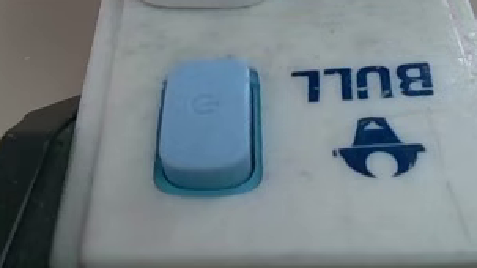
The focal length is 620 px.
How wide does the hand have to open to take the switch at pixel <207, 122>?
~11 millimeters.
The switch at pixel <207, 122> — depth?
~74 millimeters.
